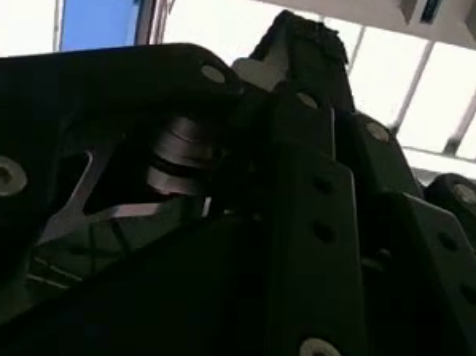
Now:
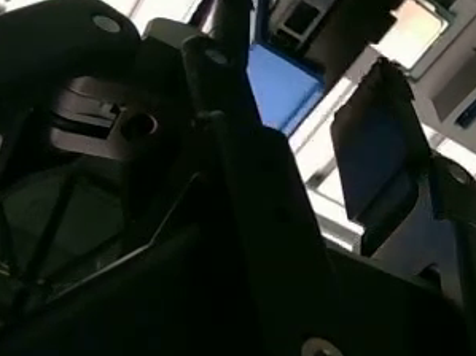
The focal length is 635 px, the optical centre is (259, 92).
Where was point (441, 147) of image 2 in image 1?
[434, 52]
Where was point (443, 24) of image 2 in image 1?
out of view
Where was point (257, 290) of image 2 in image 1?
on the gripper
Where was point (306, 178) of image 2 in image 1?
hidden
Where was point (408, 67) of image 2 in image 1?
out of view
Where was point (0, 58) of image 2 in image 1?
on the gripper
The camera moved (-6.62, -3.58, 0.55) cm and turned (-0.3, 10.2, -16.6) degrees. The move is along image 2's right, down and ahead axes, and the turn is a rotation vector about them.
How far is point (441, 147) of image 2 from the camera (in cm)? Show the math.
Match in image 1: (434, 52)
Lens distortion: small
With the camera's turn undone = (434, 52) rotated by (0.3, -10.2, 16.6) degrees = (323, 84)
Disparity in x = 323 − 441 = -118 px
Pixels from centre = 323 − 259 = 64 px
Depth = (focal length × move right − pixels from centre × move ahead) ÷ disparity = (635 × (-6.62) − 64 × 0.55) ÷ (-118) = (-4203.7 − 35.2) ÷ (-118) = -4238.9 ÷ (-118) = 35.9 cm
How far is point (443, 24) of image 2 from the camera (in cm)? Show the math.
Match in image 1: out of view, so can't triangulate
Depth by eye ≈ 29.9 cm
